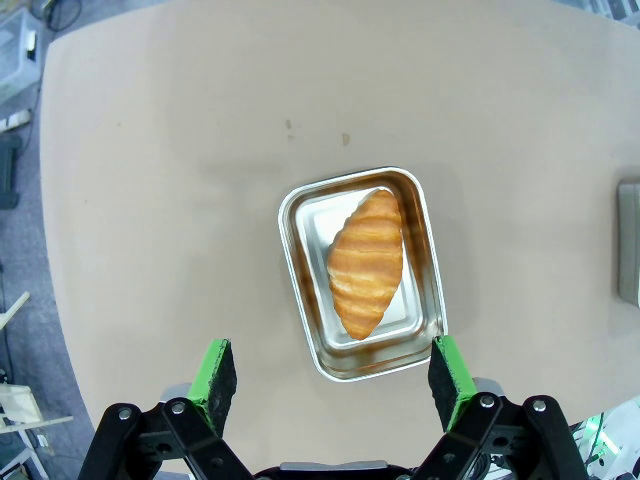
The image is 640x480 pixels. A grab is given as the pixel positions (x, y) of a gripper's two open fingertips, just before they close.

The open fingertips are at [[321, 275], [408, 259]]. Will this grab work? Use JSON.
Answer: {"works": true}

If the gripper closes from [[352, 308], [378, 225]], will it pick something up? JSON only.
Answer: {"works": false, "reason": "too_narrow"}

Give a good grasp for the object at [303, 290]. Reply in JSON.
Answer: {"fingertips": [[320, 293], [408, 270]]}

